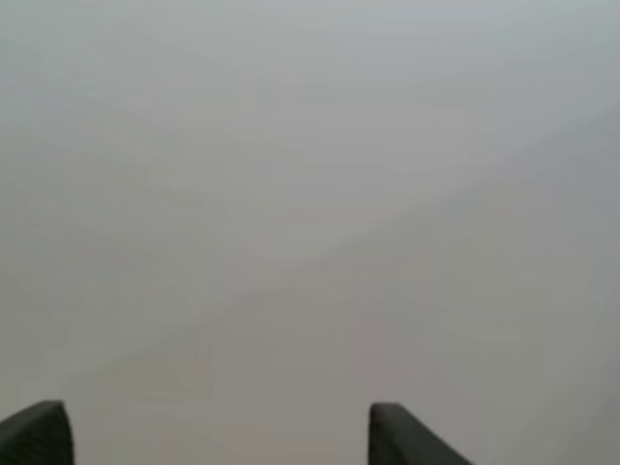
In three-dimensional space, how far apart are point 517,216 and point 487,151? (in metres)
0.052 metres
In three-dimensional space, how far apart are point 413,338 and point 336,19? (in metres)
0.229 metres
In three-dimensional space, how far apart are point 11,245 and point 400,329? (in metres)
0.280 metres
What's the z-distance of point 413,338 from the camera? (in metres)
0.455 metres
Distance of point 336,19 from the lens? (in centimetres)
40.2 centimetres
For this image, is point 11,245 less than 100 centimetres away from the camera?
Yes
